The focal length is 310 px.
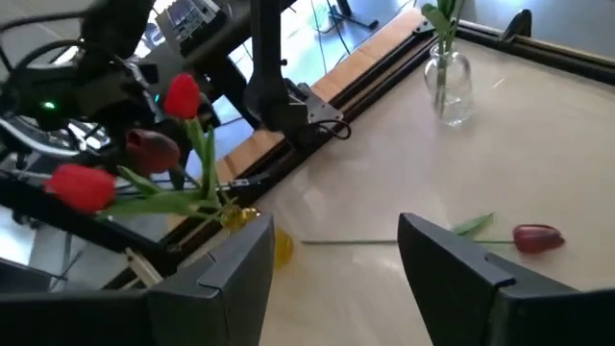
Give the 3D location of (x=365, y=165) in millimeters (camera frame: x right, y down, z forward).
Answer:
(91, -13, 540)

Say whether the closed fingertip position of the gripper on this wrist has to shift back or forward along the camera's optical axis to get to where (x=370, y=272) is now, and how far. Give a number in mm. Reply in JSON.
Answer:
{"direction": "forward", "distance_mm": 324}

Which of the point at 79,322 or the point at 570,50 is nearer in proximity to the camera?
the point at 79,322

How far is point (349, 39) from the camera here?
233.3cm

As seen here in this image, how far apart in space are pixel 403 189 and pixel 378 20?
7.193 ft

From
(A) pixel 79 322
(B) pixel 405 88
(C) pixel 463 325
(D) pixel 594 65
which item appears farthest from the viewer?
(B) pixel 405 88

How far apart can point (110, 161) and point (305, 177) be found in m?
0.328

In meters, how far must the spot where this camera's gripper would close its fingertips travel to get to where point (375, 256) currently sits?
0.357

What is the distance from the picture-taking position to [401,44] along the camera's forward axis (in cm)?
65.8

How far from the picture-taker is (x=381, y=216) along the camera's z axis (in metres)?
0.473

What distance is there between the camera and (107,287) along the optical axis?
63.9cm

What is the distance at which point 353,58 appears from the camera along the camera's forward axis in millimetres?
728

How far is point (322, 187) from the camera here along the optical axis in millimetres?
556

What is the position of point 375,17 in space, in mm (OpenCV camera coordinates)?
(468, -1172, 2340)

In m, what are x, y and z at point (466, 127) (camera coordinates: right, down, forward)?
(0.244, -0.073, 0.494)

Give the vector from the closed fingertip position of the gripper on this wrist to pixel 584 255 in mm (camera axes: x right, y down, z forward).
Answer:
(286, 71, 228)

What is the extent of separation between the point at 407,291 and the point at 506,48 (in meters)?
0.449

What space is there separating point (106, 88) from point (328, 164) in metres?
0.363

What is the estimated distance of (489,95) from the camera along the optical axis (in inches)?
20.00

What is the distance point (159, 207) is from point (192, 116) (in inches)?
4.03

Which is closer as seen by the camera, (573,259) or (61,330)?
(61,330)

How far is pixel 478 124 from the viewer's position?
488 mm

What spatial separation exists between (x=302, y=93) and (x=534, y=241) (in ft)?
1.649

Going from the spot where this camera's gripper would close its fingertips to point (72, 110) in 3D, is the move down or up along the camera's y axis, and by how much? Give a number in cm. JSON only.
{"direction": "up", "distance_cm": 9.2}

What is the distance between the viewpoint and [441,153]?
48.8 cm

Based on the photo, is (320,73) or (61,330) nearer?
(61,330)

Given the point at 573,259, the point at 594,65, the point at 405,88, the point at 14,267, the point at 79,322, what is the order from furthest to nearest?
the point at 14,267 > the point at 405,88 > the point at 594,65 > the point at 573,259 > the point at 79,322
